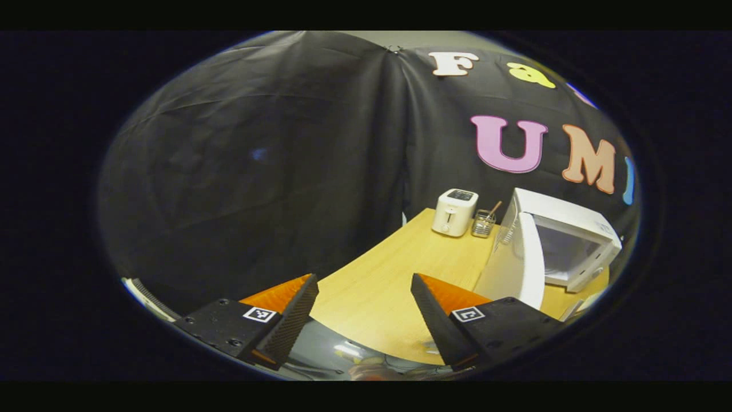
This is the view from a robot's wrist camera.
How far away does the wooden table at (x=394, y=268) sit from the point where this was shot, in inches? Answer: About 18.1 in
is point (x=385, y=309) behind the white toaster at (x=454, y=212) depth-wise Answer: Nope
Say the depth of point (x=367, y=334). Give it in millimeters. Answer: About 275 mm
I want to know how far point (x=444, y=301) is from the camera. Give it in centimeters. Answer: About 9.2 cm
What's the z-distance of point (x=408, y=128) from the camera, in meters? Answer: About 0.739 m
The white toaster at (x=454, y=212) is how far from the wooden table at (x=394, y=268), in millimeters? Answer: About 275 mm
